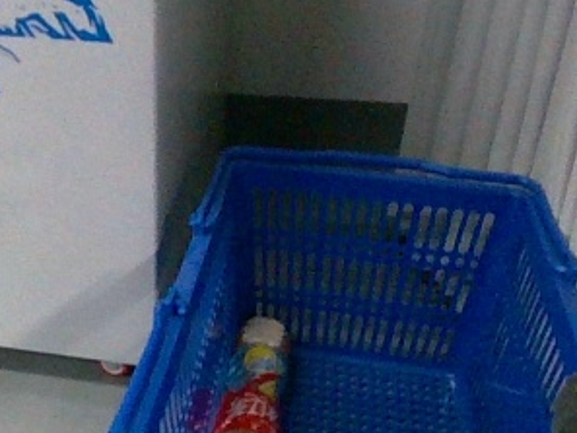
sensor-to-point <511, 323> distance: 73.2 centimeters
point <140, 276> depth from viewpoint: 72.1 centimeters
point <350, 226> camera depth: 81.6 centimeters
